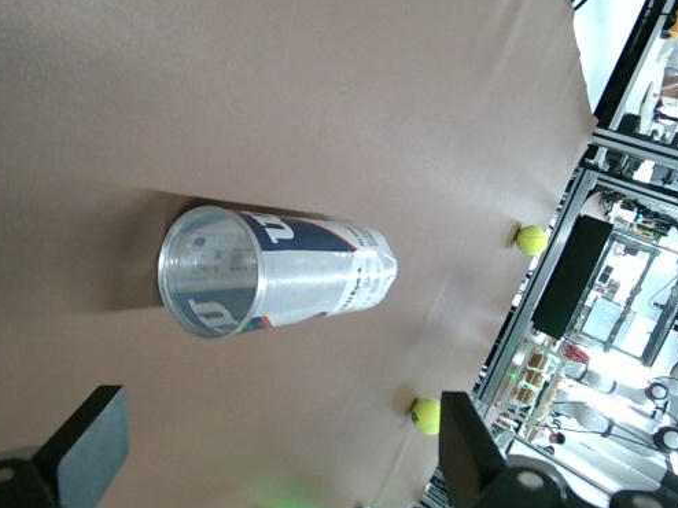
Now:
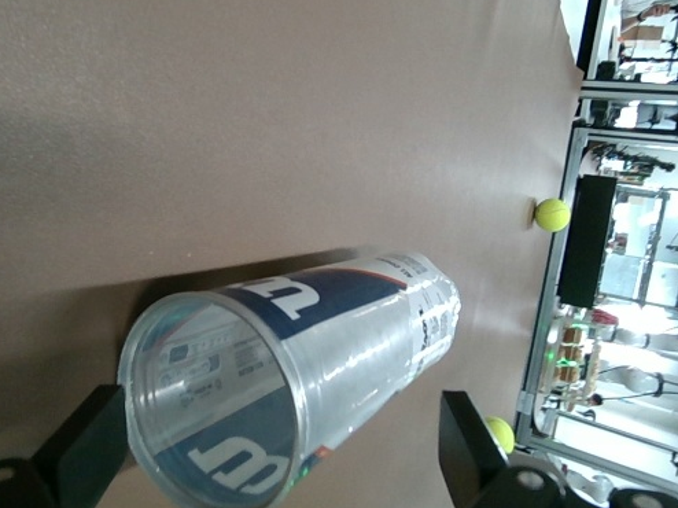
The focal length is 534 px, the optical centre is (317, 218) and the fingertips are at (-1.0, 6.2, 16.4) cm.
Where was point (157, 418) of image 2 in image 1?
[176, 274]
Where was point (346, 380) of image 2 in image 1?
[292, 287]
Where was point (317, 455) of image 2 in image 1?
[261, 321]
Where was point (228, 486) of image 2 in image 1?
[206, 324]
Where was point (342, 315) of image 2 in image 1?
[304, 251]
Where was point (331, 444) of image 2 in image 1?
[271, 318]
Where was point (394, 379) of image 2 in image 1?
[324, 303]
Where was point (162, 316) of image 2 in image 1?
[199, 216]
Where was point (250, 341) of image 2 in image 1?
[243, 250]
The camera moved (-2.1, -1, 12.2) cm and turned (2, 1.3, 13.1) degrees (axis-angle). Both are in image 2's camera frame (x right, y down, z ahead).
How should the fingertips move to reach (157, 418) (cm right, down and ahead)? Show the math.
Same point in image 1: (176, 274)
Lens distortion: small
With the camera's turn undone = (176, 274) rotated by (-2, -1.3, -13.1) degrees = (181, 325)
Disparity in y = 325 - 418 = -93 px
Pixels from centre = 325 - 218 = 107 px
Depth = (focal length × move down - pixels from centre × move ahead) / disparity = (534 × (-1) - 107 × 12.2) / (-93) = (-534 - 1305.4) / (-93) = -1839.4 / (-93) = 19.8 cm
Right of the camera = (x - centre x) × depth / focal length = (157 - 317) × 19.8 / 534 = -5.9 cm
Down from the camera = (y - centre y) × depth / focal length = (418 - 218) × 19.8 / 534 = 7.4 cm
From the fingertips = (right, down, depth) - fingertips = (-5.9, 7.4, 19.8) - (-1.0, 6.2, 16.4) = (-4.9, 1.2, 3.4) cm
Is that point where the fingertips would close? no
